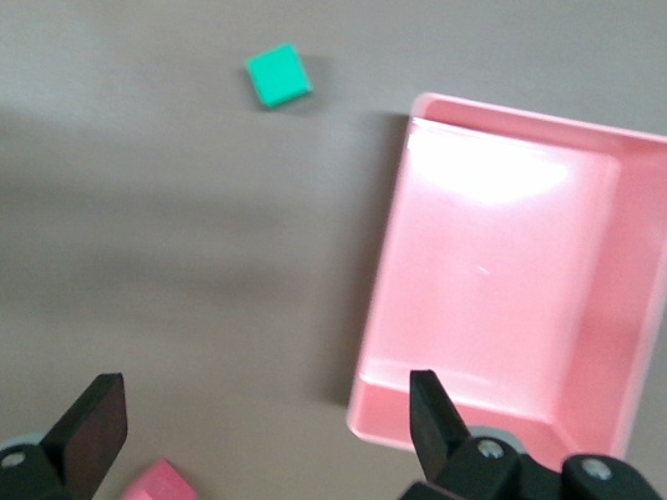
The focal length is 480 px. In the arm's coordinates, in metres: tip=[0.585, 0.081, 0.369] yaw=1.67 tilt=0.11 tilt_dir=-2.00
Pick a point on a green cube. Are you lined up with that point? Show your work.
Green cube: at (278, 75)
Where the gripper would land: (319, 236)
Gap right in the image ≈ -0.037 m
Gap up in the image ≈ 0.166 m
Image right, in the arm's axes = (cos(yaw), sin(yaw)) = (cos(1.67), sin(1.67)) = (-0.099, 0.995)
Image up, in the arm's axes = (-sin(yaw), cos(yaw)) = (-0.995, -0.099)
Move = gap right × image right + gap up × image up = -0.037 × (-0.099, 0.995) + 0.166 × (-0.995, -0.099) = (-0.162, -0.053) m
Goal = tip + move = (0.585, 0.081) + (-0.162, -0.053) = (0.423, 0.028) m
Distance to move = √((-0.162)² + (-0.053)²) = 0.170 m
Lined up (within 0.02 m)? 0.170 ≥ 0.02, so no
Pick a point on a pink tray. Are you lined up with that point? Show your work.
Pink tray: at (536, 226)
Where the gripper would land: (319, 236)
Gap right in the image ≈ 0.232 m
Gap up in the image ≈ 0.010 m
Image right, in the arm's axes = (cos(yaw), sin(yaw)) = (cos(1.67), sin(1.67)) = (-0.099, 0.995)
Image up, in the arm's axes = (-sin(yaw), cos(yaw)) = (-0.995, -0.099)
Move = gap right × image right + gap up × image up = 0.232 × (-0.099, 0.995) + 0.010 × (-0.995, -0.099) = (-0.033, 0.230) m
Goal = tip + move = (0.585, 0.081) + (-0.033, 0.230) = (0.552, 0.311) m
Distance to move = √((-0.033)² + 0.230²) = 0.232 m
Lined up (within 0.02 m)? 0.232 ≥ 0.02, so no
